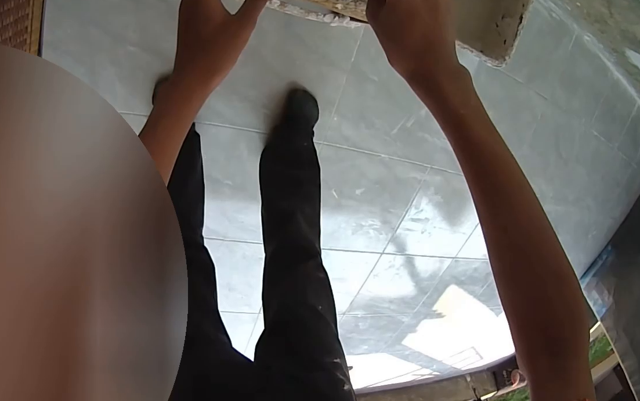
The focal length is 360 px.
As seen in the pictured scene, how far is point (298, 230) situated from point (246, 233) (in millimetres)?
499

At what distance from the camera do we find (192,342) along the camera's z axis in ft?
1.76

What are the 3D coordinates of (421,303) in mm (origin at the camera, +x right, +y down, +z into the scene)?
(531, 522, 1738)

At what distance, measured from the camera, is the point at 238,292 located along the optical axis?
1.32 meters

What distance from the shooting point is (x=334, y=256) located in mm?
1375

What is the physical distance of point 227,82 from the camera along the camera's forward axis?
0.85m

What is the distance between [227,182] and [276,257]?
0.40 metres

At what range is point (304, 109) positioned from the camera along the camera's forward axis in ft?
2.91

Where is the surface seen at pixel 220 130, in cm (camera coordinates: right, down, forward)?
(-26.4, -18.9, 92.0)

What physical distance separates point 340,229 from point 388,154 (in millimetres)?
317

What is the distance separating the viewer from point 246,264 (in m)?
1.26

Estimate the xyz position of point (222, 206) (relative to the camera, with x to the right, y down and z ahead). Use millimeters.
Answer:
(-295, 19, 1059)

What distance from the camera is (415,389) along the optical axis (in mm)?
2438

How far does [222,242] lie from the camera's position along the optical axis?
1178 mm

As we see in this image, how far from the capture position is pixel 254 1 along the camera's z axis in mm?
280

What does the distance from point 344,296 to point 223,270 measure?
0.55 meters
